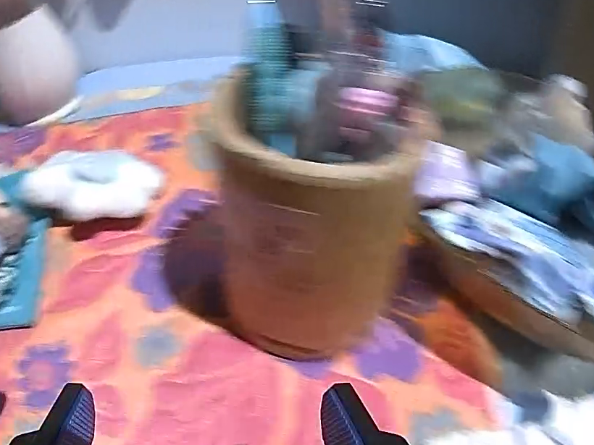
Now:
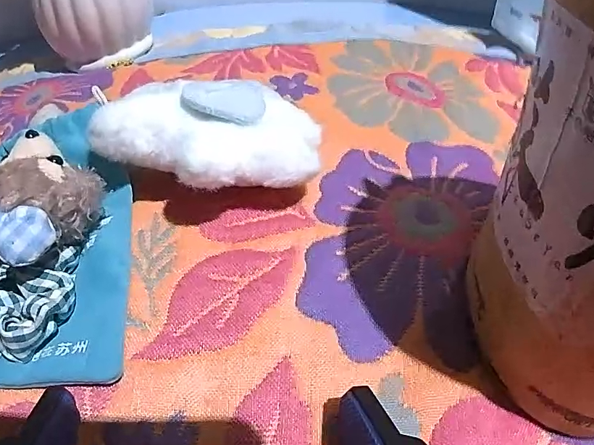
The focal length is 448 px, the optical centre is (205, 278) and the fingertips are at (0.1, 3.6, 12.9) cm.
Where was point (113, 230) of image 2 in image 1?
[37, 244]
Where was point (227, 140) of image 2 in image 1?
[92, 194]
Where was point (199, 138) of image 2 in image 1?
[78, 193]
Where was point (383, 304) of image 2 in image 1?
[177, 280]
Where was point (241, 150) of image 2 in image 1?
[100, 199]
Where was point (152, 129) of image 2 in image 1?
[53, 188]
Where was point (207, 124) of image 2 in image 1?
[84, 184]
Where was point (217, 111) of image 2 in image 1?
[90, 175]
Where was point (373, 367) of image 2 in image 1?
[162, 315]
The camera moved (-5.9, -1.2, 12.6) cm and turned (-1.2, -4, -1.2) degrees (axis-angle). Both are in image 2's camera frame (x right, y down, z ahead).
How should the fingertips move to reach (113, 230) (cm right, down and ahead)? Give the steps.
In image 1: (37, 244)
Lens distortion: too large to triangulate
Estimated depth ≈ 16.8 cm
Right of the camera = (x − centre x) × depth ÷ focal length = (113 − 205) × 16.8 ÷ 448 = -3.5 cm
Down from the camera = (y − centre y) × depth ÷ focal length = (230 − 278) × 16.8 ÷ 448 = -1.8 cm
From the fingertips = (right, down, depth) − fingertips = (-3.5, -1.8, 16.8) − (0.1, 3.6, 12.9) = (-3.6, -5.4, 3.9) cm
Between the fingers? no
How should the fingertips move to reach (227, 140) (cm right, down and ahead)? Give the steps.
In image 1: (92, 194)
Lens distortion: small
Corrected for the turn = (92, 194) rotated by (1.2, 4, 1.2) degrees = (126, 184)
Parallax in x = 126 − 227 = -101 px
Pixels from centre = 126 − 205 = -79 px
Depth = (focal length × move right − pixels from centre × move ahead) ÷ parallax = (448 × (-5.9) − (-79) × 12.6) ÷ (-101) = (-2643.2 − (-995.4)) ÷ (-101) = -1647.8 ÷ (-101) = 16.3 cm
Right of the camera ≈ 0.8 cm
Down from the camera ≈ -5.2 cm
From the fingertips = (right, down, depth) − fingertips = (0.8, -5.2, 16.3) − (0.1, 3.6, 12.9) = (0.7, -8.8, 3.4) cm
Between the fingers? no
